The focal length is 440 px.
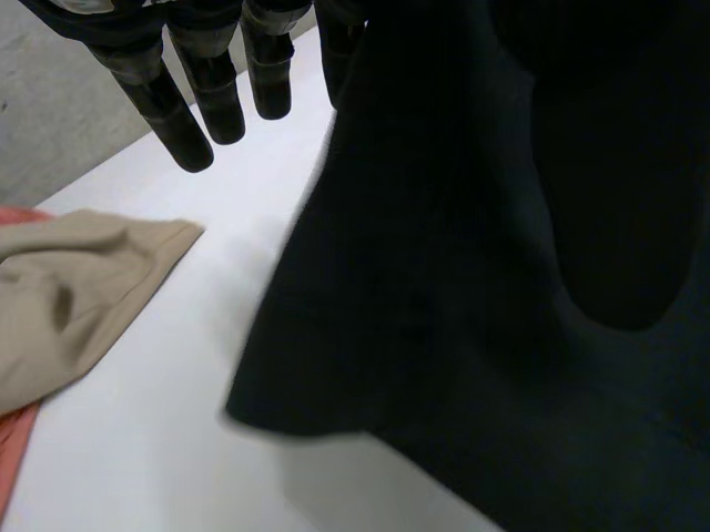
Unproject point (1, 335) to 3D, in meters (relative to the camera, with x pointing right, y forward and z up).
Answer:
(-0.186, 0.227, -0.035)

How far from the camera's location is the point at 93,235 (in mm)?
305

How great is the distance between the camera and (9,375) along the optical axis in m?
0.218

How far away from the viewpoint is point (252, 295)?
0.250 m

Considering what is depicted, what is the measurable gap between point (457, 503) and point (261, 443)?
0.086m

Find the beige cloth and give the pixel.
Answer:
(79, 287)

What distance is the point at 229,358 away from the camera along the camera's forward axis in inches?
8.84

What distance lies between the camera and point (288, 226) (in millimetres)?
284

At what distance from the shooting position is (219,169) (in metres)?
0.360

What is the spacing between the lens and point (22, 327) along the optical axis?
0.229 meters

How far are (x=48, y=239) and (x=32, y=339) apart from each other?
0.109m

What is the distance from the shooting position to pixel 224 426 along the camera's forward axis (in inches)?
7.88

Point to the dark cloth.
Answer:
(499, 331)

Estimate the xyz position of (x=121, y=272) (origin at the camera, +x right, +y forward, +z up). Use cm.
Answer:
(-15.5, 28.6, -0.2)
